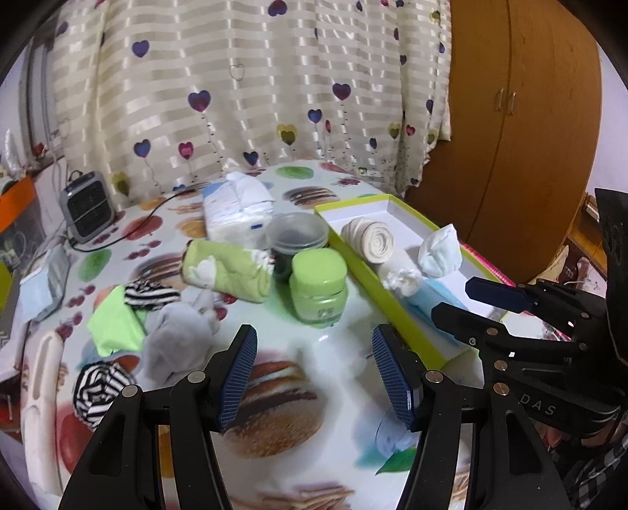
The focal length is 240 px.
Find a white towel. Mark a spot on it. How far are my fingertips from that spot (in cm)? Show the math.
Where the fingertips would meet: at (312, 329), depth: about 13.1 cm
White towel: at (371, 239), depth: about 25.0 cm
Ahead = object depth - fingertip depth = 25.0 - 13.1 = 11.9 cm
Right of the fingertips: about 6.2 cm
Down from the fingertips: about -6.3 cm
Straight-line distance = sqrt(ahead^2 + right^2 + down^2) = sqrt(11.9^2 + 6.2^2 + (-6.3)^2) = 14.8 cm
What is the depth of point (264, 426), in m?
0.160
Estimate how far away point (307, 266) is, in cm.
21.5
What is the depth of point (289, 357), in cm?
21.0
